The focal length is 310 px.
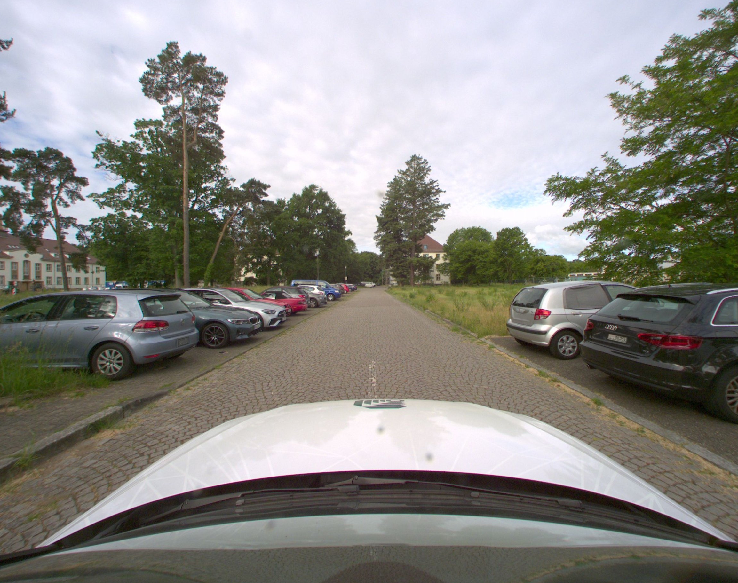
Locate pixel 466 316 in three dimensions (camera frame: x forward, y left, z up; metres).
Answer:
(11.93, -3.75, -0.95)

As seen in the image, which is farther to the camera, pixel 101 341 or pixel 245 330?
pixel 245 330

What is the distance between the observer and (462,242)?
75.9 m

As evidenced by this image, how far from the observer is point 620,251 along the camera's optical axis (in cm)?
973

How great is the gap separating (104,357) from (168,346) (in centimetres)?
89

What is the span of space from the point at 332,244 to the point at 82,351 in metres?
74.4

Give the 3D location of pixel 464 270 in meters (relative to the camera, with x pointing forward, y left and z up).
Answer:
(73.40, -22.84, 4.92)

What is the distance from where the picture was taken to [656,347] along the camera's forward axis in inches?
138

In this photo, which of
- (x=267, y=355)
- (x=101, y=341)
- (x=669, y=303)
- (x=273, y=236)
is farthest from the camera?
(x=273, y=236)

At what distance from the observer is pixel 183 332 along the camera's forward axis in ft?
20.1

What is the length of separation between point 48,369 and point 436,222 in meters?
66.0

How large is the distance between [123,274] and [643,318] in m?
85.2

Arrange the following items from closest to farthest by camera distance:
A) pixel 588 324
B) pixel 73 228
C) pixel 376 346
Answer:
1. pixel 588 324
2. pixel 376 346
3. pixel 73 228

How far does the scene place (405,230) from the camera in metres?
72.6

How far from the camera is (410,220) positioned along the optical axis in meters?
68.5

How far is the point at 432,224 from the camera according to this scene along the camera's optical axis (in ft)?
210

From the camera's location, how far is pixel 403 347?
23.9ft

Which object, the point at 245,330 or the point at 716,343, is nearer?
the point at 716,343

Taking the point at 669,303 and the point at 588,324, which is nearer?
the point at 669,303

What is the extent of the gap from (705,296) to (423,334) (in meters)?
6.19

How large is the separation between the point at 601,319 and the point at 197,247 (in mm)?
54161

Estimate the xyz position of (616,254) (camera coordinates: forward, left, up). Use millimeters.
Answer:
(9844, -8021, 1202)

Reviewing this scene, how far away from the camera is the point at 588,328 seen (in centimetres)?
456
